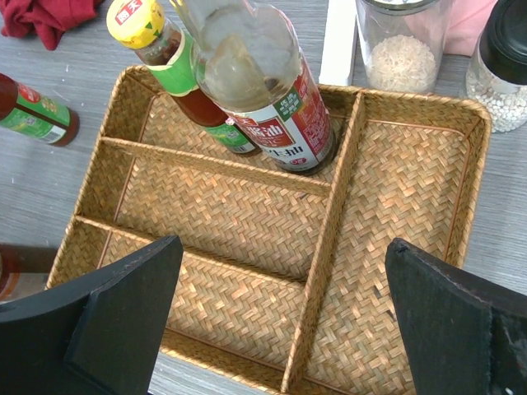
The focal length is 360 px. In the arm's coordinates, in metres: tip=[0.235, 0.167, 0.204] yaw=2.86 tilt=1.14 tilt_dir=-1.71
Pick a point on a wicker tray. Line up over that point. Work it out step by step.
Wicker tray: at (412, 189)
Where the gripper would land: (342, 269)
Gap right in the image: about 0.066 m
Gap up in the image: about 0.070 m
Image right, in the arm's axes = (cos(yaw), sin(yaw)) = (cos(2.86), sin(2.86)) = (-0.961, 0.278)
Image up, in the arm's axes = (-sin(yaw), cos(yaw)) = (-0.278, -0.961)
Move = gap right * image right + gap up * image up = 0.066 * (-0.961, 0.278) + 0.070 * (-0.278, -0.961) = (-0.083, -0.049) m
Goal = tip + move = (0.235, 0.167) + (-0.083, -0.049) = (0.152, 0.118) m
Length of the move = sqrt((-0.083)^2 + (-0.049)^2) = 0.096 m
Lined up before moving (within 0.02 m)? 0.096 >= 0.02, so no
